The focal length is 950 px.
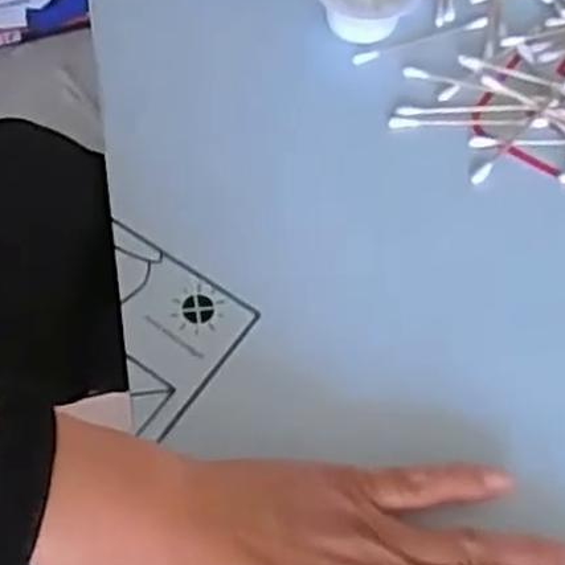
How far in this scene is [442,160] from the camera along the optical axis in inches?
17.91

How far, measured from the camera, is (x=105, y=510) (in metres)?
0.302

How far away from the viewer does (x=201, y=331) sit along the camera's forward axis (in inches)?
16.16

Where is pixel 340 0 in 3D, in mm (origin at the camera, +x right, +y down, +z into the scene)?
(29, -141, 474)

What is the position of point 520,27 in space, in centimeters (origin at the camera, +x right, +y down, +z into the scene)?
(11.8, -12.9, 48.8)

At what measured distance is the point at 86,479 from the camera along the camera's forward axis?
0.303 metres

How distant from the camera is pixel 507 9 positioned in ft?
1.615

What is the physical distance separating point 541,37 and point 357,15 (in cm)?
9.1

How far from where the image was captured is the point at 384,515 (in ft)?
1.184

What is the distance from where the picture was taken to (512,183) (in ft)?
1.473

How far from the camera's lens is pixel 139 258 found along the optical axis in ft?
1.395

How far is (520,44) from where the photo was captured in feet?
1.587

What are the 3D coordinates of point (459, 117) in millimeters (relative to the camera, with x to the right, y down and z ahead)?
(83, -79, 463)
